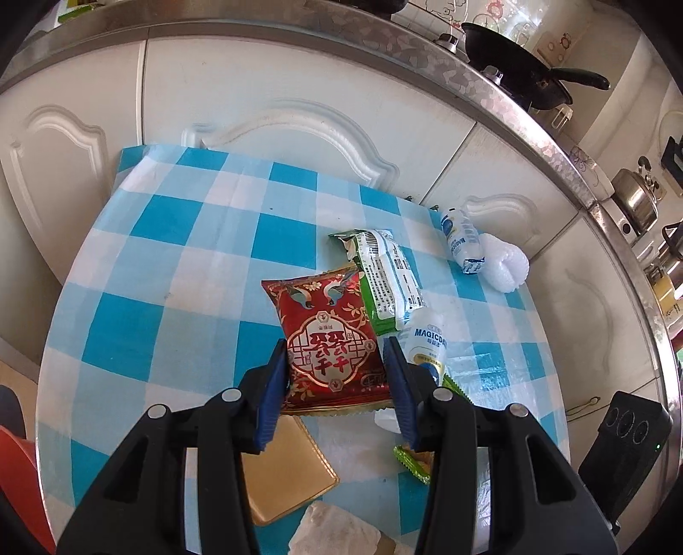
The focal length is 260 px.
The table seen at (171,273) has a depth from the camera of 6.6 in.
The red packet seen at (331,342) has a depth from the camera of 4.4 in.
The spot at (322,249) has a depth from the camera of 9.4 in.
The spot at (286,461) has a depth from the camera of 4.8 in.
